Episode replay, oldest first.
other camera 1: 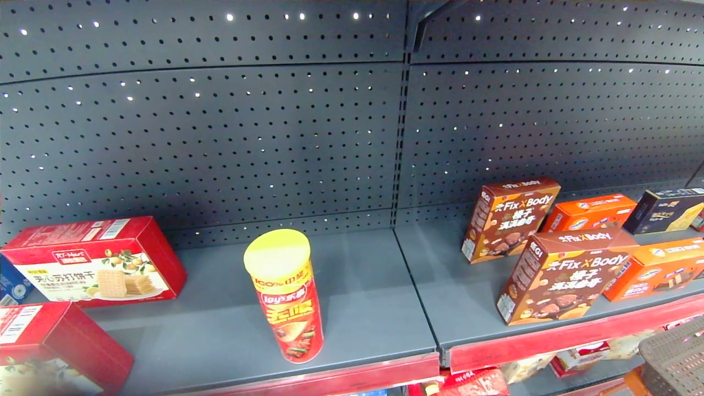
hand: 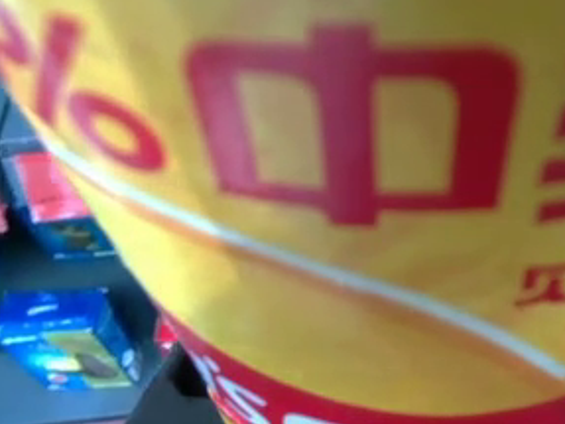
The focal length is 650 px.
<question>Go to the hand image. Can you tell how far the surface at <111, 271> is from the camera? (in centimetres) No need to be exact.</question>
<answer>The depth is 81 cm.</answer>
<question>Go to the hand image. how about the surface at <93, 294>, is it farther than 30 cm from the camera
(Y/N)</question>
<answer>Y</answer>
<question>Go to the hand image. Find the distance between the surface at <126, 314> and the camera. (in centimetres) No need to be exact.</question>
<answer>Depth: 78 cm.</answer>
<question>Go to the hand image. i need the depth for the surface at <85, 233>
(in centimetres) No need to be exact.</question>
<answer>The surface at <85, 233> sits about 79 cm away.</answer>
